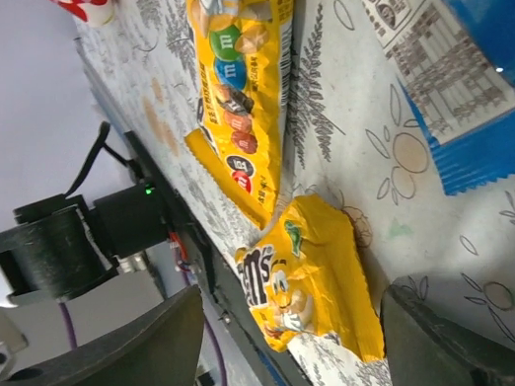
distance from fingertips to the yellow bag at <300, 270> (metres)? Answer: 0.011 m.
